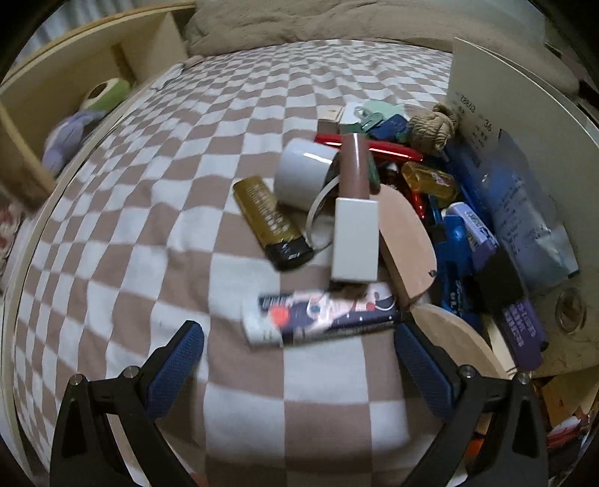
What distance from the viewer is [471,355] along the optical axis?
7.4 centimetres

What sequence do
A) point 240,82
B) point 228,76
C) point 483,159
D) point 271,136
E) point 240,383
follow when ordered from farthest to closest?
1. point 228,76
2. point 240,82
3. point 271,136
4. point 483,159
5. point 240,383

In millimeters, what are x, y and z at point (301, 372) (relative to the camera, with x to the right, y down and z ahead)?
(2, 55, 99)

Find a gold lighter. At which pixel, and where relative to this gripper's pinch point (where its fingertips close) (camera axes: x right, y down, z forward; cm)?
(268, 219), offset (-1.7, -5.8, 0.9)

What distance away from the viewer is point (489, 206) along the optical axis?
4.75 inches

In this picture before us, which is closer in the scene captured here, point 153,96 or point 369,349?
point 369,349

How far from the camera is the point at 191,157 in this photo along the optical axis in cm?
20.0

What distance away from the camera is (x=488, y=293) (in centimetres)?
7.8

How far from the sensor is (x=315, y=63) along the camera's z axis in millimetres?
342

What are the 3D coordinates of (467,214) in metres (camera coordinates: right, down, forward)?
(0.107, -0.027, 0.114)

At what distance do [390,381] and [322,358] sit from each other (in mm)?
36

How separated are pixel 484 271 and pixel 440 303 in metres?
0.032

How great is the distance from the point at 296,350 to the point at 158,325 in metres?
0.081

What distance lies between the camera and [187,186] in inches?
6.89

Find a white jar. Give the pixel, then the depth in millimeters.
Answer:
(303,172), 122 millimeters

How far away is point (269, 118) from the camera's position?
0.232 meters

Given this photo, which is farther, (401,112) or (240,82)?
(240,82)

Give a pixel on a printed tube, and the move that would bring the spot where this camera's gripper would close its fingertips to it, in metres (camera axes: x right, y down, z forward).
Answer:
(321,312), offset (0.012, -0.008, -0.023)

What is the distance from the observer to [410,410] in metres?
0.083

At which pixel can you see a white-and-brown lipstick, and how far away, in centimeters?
[354, 209], 10.5 centimeters

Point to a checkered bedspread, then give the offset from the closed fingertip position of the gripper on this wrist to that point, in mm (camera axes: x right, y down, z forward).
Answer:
[149, 232], offset (-113, -53, 20)

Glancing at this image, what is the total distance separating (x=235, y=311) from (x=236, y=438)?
0.067 metres
